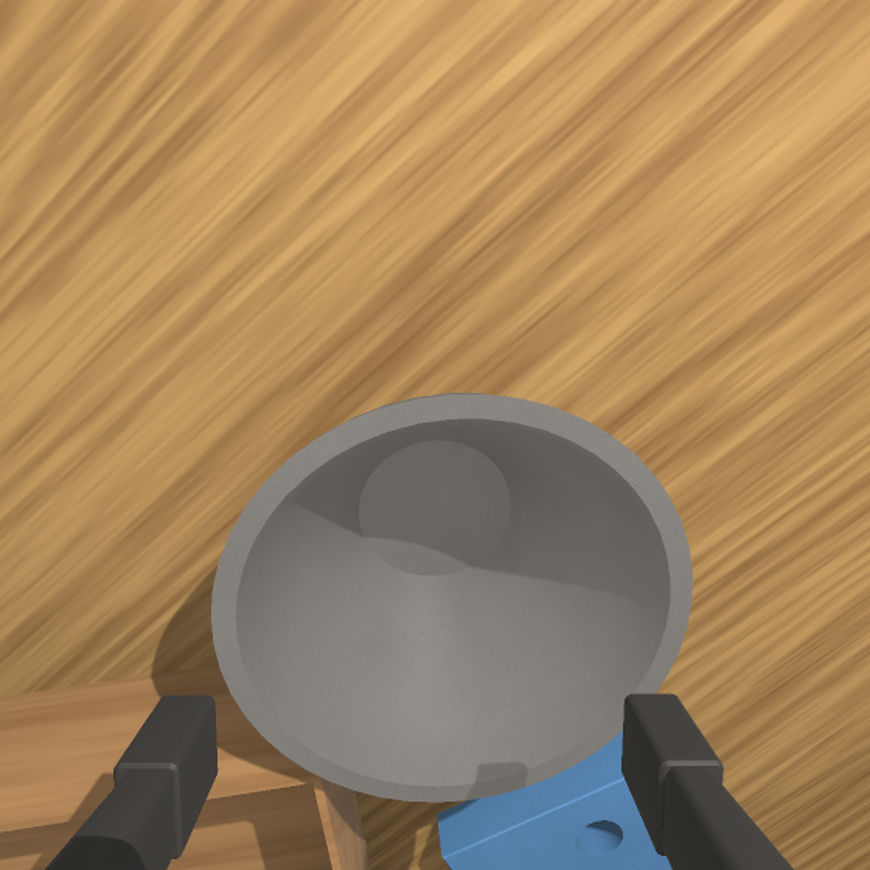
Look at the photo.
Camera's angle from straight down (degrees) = 23
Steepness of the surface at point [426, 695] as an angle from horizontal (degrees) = 63
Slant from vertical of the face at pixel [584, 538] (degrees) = 28
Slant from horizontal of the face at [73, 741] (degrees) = 90
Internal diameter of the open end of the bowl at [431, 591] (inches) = 3
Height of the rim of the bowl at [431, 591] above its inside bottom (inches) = 2
